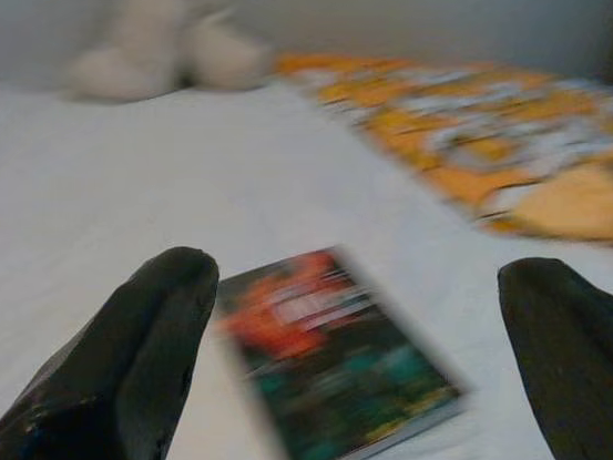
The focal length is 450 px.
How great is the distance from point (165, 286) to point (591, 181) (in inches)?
23.95

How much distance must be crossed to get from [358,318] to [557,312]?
0.989 ft

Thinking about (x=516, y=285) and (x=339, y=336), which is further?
(x=339, y=336)

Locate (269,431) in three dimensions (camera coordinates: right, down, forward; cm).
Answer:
(-2.3, 13.0, 29.1)

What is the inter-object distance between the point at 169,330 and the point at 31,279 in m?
0.434

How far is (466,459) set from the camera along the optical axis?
0.290 m

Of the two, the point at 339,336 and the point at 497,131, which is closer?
the point at 339,336

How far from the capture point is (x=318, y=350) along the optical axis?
344 mm

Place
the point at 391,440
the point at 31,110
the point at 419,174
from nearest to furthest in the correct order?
the point at 391,440 < the point at 419,174 < the point at 31,110

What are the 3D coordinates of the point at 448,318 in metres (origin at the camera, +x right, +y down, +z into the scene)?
(0.126, 0.079, 0.399)

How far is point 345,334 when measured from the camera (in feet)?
1.179

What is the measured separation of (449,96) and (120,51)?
75.1 centimetres

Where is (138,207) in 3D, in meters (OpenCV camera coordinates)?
(-0.212, -0.027, 0.576)

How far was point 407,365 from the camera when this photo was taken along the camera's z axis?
335mm

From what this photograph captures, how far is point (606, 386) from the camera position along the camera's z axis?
65 millimetres

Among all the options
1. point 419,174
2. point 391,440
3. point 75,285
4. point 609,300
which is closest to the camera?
point 609,300

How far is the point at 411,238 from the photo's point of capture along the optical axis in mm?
515

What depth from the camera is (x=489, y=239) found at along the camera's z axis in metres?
0.512

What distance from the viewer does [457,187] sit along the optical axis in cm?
62.2

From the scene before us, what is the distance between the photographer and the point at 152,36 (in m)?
1.020

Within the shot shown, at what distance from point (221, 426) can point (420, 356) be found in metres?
0.153

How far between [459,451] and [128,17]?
3.546ft
